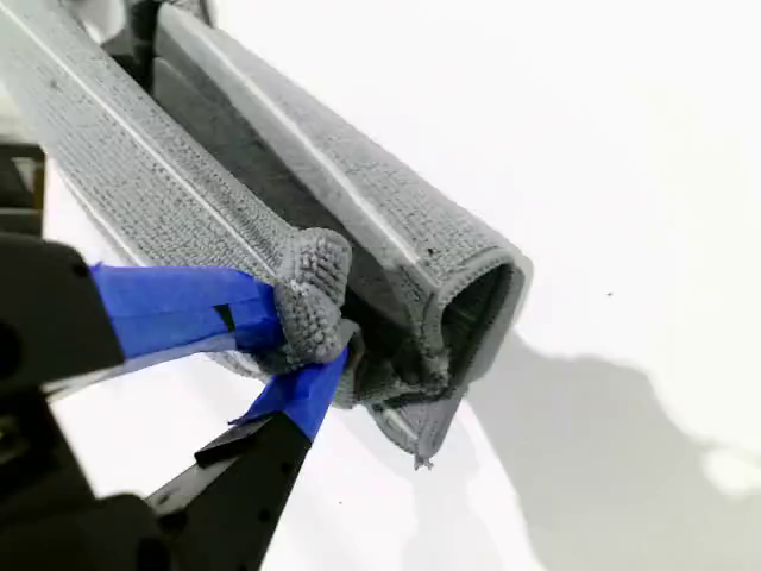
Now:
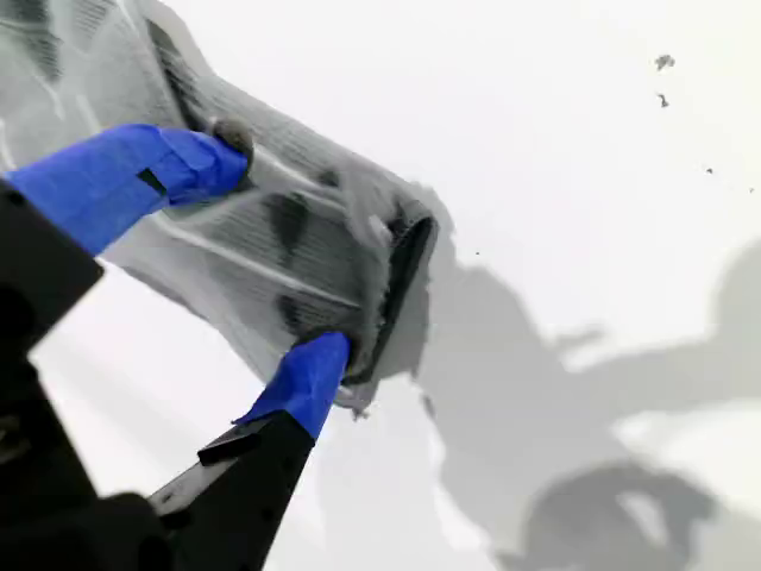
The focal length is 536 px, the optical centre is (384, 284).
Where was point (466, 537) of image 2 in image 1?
out of view
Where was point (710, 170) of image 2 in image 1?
out of view
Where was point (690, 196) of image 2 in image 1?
out of view
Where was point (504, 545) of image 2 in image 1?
out of view
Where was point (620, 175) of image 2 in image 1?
out of view
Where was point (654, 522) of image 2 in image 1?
out of view
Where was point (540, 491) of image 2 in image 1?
out of view
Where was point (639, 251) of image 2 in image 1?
out of view
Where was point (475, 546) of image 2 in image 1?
out of view
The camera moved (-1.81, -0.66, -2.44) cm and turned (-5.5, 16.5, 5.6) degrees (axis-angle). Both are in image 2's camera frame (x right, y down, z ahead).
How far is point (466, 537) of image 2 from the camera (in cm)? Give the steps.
Match in image 1: out of view, so can't triangulate
Depth by eye ≈ 21.1 cm
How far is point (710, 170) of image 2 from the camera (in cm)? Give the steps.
Match in image 1: out of view, so can't triangulate
Depth by eye ≈ 13.9 cm
